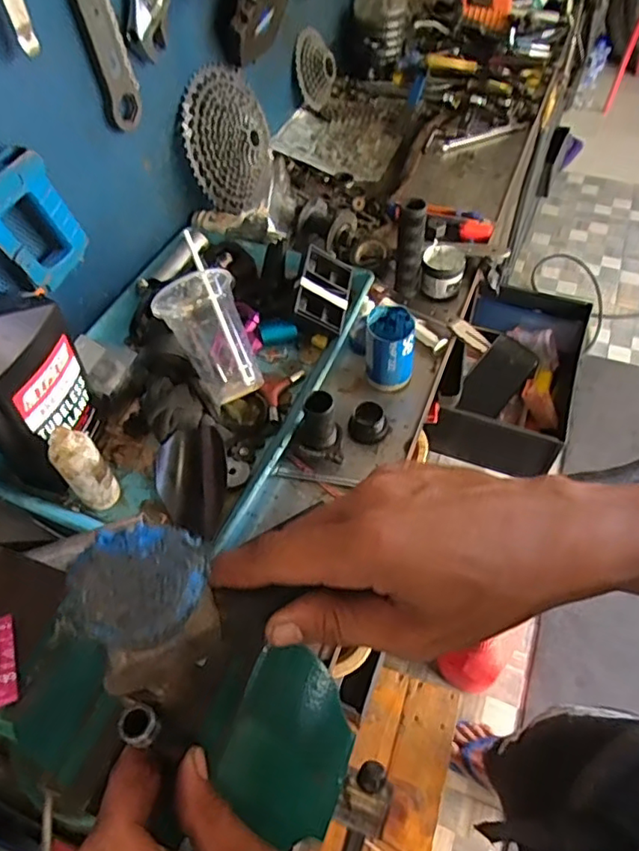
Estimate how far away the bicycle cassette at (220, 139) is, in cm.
83.7
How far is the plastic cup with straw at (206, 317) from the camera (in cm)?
65.7
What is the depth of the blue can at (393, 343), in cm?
67.0
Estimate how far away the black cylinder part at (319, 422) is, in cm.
61.4
